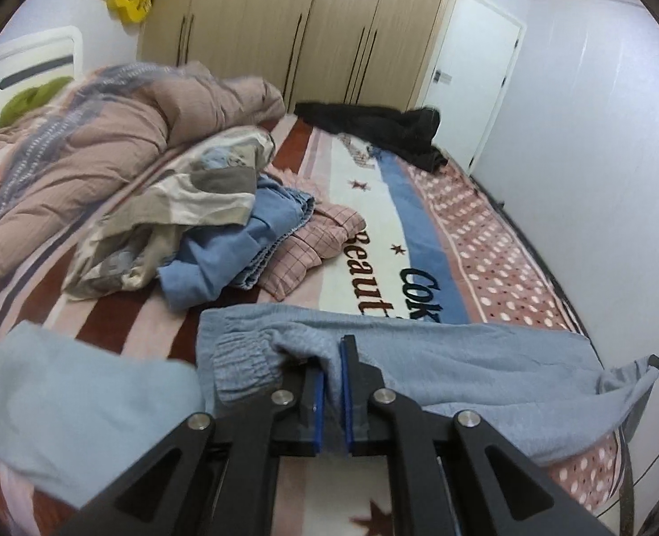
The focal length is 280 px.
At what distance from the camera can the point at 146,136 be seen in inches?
19.35

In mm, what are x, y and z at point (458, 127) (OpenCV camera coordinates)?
(1264, -1387, 2211)

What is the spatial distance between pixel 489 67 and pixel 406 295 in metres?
2.762

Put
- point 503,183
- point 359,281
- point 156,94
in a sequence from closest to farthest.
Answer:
1. point 359,281
2. point 156,94
3. point 503,183

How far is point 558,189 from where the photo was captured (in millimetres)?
1390

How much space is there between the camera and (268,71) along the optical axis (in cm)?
144.1

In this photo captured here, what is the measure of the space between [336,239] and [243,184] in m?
0.149

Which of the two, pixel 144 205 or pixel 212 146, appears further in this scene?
pixel 212 146

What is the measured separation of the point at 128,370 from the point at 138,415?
0.187 feet

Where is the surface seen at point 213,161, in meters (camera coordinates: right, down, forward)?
(-0.122, -0.113, 0.255)

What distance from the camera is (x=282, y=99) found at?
0.873 meters

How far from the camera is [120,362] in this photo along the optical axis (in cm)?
19.8

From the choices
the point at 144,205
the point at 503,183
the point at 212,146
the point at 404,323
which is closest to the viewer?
the point at 144,205

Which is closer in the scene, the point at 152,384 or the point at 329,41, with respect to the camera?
the point at 152,384

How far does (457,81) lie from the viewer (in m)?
1.886

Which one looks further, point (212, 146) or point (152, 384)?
point (212, 146)

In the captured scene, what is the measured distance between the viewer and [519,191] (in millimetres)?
1829

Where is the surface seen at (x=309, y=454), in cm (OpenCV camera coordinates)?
(-0.6, 5.1, 6.2)

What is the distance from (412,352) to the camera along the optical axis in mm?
266

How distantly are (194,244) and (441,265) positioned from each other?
0.377 meters

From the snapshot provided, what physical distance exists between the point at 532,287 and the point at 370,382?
0.540 metres

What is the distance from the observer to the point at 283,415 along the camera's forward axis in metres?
0.069

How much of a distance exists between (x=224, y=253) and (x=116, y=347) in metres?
0.161
